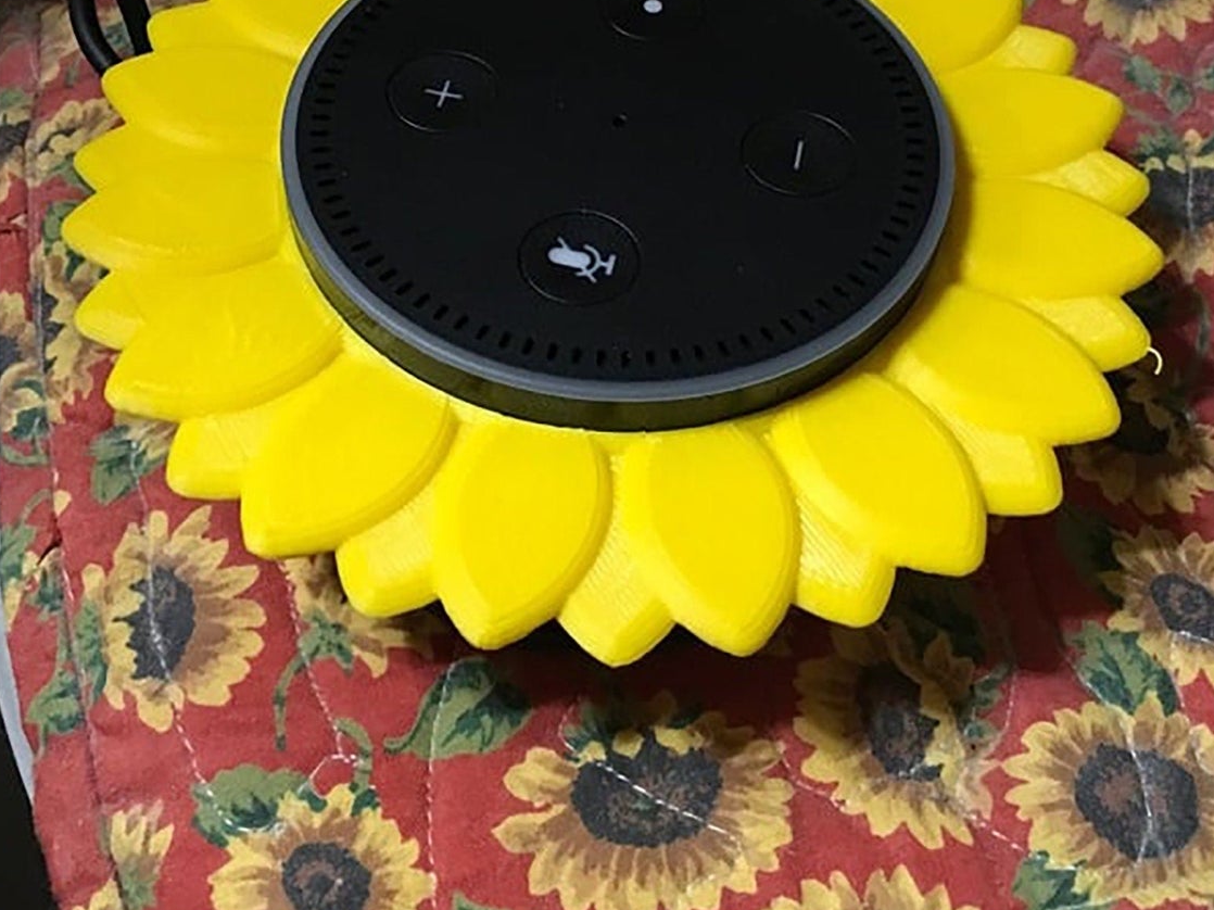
- What distance separates the yellow petal at (227, 343) from the camera? Use inches. Reply in plain English.
- Along the camera's viewing axis, the yellow petal at (227, 343) is 14.0 in out.
- Quick check: width of the yellow petal at (227, 343)? Use inches. Reply in plain English.
- The yellow petal at (227, 343) is approximately 0.7 in in width.
- depth from camera for the yellow sunflower stand at (612, 247)
Use inches. Reply in plain English.
- The z-distance from the camera to the yellow sunflower stand at (612, 247) is 14.1 in.
- Figure out the length of the yellow petal at (227, 343). Use inches. Reply in plain English.
- At its longest, the yellow petal at (227, 343) measures roughly 1.2 in.
